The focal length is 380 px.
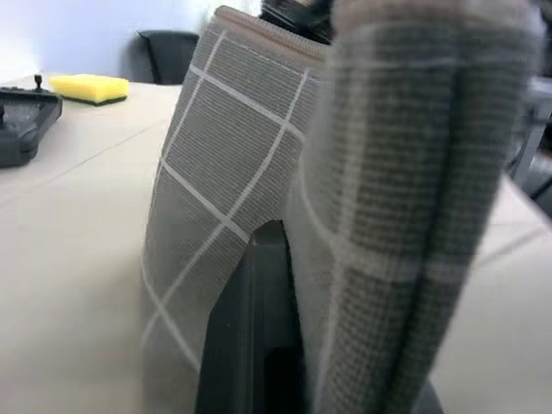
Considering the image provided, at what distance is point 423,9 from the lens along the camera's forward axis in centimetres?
4.7

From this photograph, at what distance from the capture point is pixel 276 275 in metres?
0.066

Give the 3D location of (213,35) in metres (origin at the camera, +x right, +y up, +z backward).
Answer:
(-0.021, 0.057, -0.126)

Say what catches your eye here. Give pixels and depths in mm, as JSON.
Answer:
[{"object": "grid-lined fabric", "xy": [226, 169], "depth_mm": 113}]

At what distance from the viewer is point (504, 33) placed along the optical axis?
4.8 cm

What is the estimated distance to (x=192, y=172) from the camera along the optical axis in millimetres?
121

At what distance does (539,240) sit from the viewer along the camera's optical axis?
30.8 cm

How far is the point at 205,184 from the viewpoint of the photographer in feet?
0.384

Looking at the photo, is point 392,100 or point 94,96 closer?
point 392,100

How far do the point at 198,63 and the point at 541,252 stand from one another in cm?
29.2

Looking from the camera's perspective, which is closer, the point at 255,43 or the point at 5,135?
the point at 255,43

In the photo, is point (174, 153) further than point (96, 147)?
No

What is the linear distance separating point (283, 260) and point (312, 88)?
51 millimetres

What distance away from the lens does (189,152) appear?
0.124 meters

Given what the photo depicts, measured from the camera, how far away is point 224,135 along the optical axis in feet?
0.380

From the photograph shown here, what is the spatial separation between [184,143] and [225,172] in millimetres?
23

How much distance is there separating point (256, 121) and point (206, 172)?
0.023m

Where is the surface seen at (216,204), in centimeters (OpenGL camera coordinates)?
(-1.8, 0.1, -11.3)
